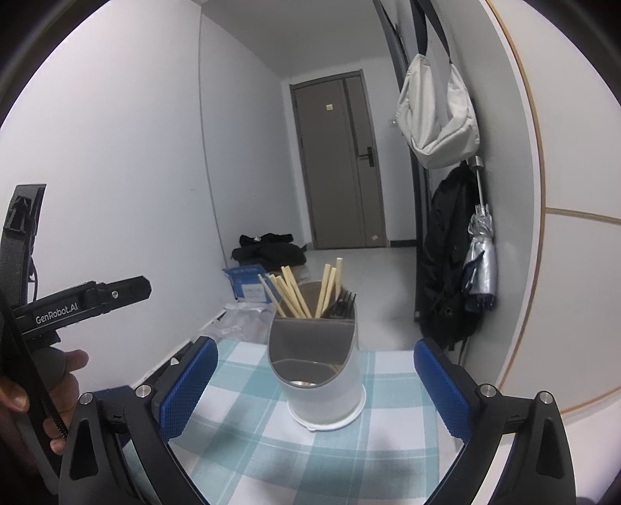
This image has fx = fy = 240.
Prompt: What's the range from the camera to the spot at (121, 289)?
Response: About 123 mm

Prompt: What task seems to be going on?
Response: Handling utensils in a holder

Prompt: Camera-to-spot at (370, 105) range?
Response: About 2030 mm

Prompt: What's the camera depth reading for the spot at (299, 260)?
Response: About 1729 mm

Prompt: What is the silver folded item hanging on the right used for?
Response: Keeping off rain or sun

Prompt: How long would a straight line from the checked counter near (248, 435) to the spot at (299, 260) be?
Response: About 1488 mm

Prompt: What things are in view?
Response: A utensil holder with chopsticks and dark forks, a checked cloth, a white bag, a folded umbrella, dark clothing, a grey door, and a gripper with blue pads.

